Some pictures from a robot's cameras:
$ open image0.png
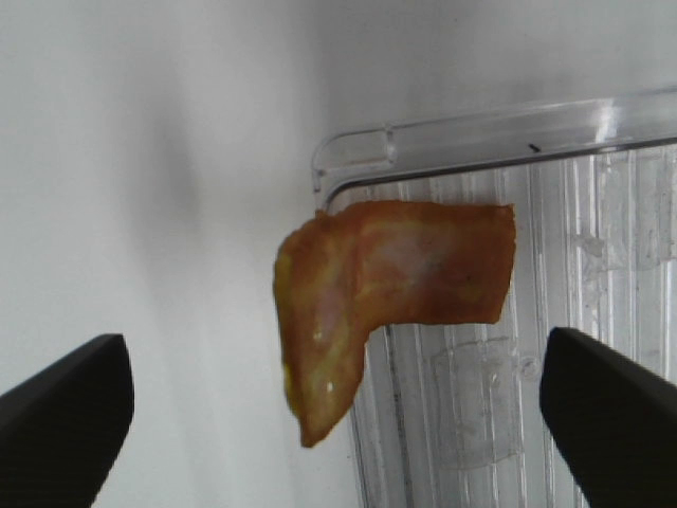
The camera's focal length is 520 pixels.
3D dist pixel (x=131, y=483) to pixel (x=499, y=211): 172 millimeters.
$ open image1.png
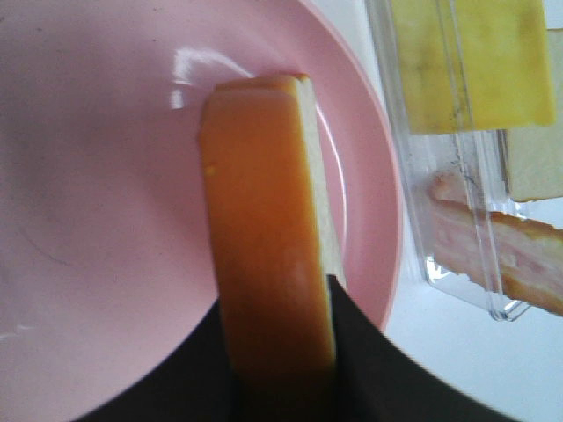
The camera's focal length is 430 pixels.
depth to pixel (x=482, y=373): 304 millimeters.
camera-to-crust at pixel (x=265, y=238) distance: 68 millimeters.
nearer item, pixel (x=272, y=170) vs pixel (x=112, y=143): Pixel (x=272, y=170).
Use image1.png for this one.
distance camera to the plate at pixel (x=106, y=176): 159 millimeters.
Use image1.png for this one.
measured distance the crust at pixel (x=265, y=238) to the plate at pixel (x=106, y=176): 110 millimeters.
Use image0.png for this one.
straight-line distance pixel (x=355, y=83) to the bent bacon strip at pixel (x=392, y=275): 66 millimeters.
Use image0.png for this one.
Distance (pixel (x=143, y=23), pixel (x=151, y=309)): 97 millimeters.
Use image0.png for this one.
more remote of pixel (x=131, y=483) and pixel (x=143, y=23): Pixel (x=131, y=483).
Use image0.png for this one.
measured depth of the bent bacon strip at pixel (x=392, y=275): 177 millimeters.
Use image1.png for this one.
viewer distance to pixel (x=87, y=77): 153 millimeters.
